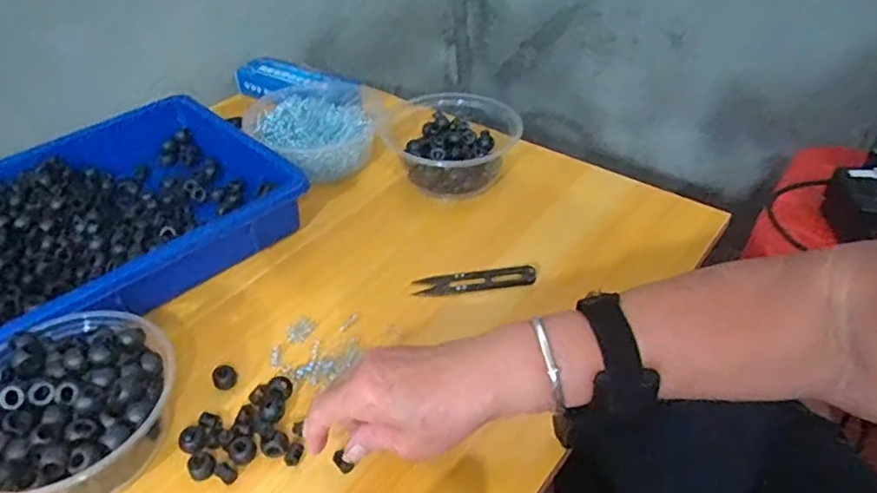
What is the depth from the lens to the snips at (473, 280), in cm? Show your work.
Opposite edges: (412, 285), (536, 270)
Actual size across the line of sight ≈ 10.3 cm
Size in pixels = sqrt((536 - 412)^2 + (285 - 270)^2) = 125 px
Focal length ≈ 630 px
Depth = focal length * actual size / size in pixels = 630 * 10.3 / 125 = 51.9 cm
